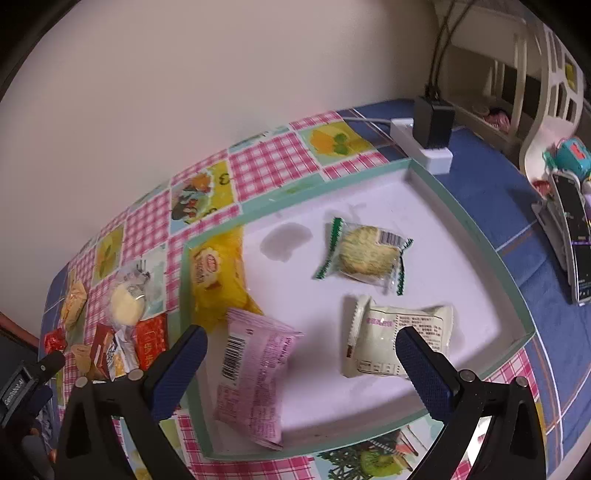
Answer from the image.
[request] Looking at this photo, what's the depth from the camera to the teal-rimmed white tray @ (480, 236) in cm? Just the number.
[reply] 16.2
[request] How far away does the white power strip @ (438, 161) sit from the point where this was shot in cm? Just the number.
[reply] 23.4
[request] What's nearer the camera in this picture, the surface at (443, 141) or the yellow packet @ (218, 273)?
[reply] yellow packet @ (218, 273)
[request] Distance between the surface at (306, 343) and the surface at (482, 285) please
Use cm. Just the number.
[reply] 17.4
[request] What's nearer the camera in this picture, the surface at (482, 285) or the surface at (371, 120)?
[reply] surface at (482, 285)
